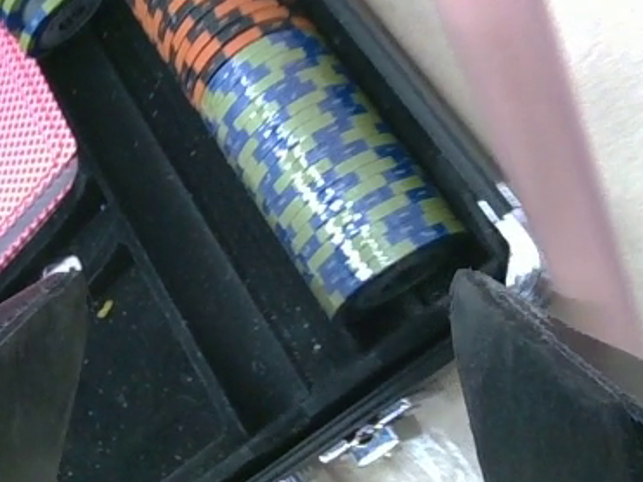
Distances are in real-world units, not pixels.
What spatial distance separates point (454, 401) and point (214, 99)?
0.10 meters

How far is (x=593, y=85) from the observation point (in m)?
0.19

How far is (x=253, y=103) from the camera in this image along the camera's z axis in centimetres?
18.2

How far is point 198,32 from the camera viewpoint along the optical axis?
0.19m

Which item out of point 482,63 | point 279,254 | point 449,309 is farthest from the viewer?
point 279,254

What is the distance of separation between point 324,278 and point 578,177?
0.243ft

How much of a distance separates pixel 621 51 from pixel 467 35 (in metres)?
0.11

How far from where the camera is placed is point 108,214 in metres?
0.25

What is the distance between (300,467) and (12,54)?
0.17m

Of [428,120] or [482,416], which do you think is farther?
[428,120]

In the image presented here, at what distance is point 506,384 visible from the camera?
0.12 meters

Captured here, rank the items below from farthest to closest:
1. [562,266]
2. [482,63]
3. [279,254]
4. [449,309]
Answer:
[279,254], [449,309], [562,266], [482,63]

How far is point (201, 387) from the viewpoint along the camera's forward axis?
0.780 ft

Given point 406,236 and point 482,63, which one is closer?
point 482,63

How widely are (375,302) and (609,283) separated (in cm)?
6.1

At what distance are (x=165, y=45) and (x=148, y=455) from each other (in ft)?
0.44

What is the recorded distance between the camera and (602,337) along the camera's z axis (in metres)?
0.14

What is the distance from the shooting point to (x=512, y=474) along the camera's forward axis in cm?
11.6

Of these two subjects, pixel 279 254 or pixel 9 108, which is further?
pixel 9 108

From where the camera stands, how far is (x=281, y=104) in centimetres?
18.0

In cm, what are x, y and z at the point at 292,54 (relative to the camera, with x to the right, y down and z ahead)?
(-0.8, -4.6, 18.3)

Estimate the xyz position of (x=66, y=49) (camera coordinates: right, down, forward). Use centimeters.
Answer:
(-8.9, -6.7, 25.3)

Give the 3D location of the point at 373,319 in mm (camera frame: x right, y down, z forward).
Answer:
(12, 19, 185)
